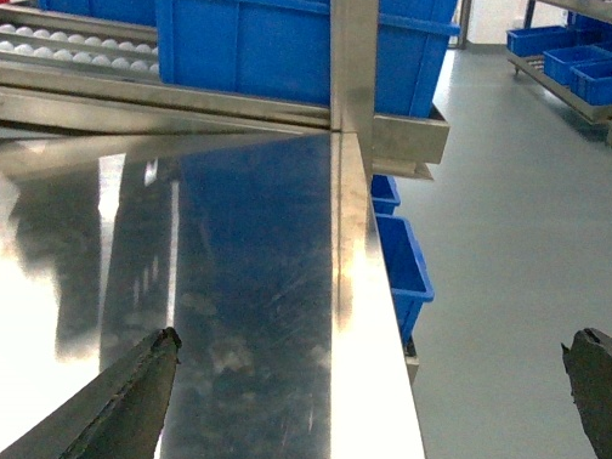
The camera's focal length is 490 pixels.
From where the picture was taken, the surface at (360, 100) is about 0.704 m away.
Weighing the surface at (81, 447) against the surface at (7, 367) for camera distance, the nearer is the surface at (81, 447).
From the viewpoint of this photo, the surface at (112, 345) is 0.351 m away.
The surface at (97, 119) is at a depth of 0.756 m.
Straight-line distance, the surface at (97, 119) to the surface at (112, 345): 0.511 m.
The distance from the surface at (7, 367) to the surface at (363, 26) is 0.561 m.
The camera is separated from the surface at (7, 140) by 0.741 m.
